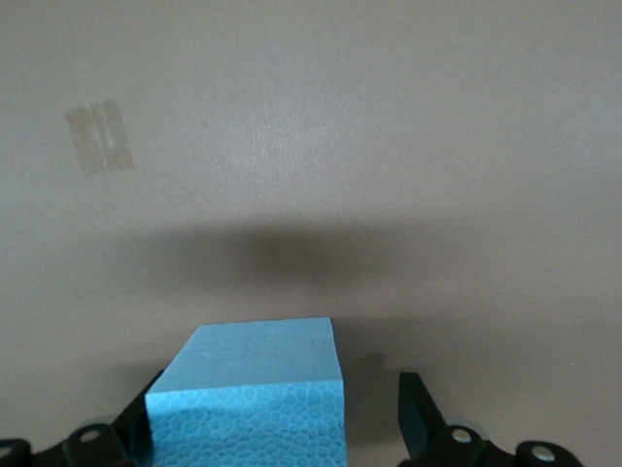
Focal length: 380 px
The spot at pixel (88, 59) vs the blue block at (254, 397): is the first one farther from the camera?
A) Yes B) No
A
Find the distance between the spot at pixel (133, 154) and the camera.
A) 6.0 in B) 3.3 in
A
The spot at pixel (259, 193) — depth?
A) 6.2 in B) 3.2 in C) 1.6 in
A
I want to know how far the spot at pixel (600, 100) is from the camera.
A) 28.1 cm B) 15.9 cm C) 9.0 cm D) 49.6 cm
B
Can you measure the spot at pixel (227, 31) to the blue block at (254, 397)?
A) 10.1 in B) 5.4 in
B
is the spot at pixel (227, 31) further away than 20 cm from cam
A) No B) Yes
A
